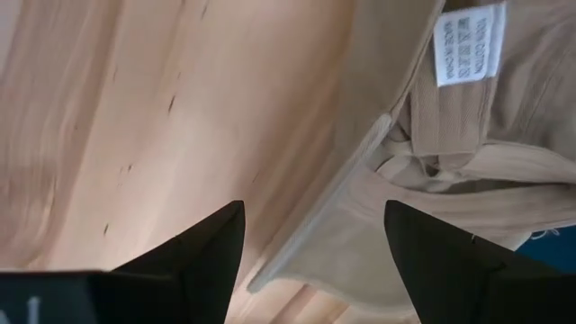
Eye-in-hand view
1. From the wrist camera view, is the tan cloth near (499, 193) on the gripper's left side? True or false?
False.
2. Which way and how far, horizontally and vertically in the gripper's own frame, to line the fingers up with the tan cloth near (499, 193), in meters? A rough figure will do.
Right by 0.13 meters, down by 0.03 meters.
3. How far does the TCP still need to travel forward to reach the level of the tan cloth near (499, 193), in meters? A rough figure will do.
Roughly 0.07 meters.
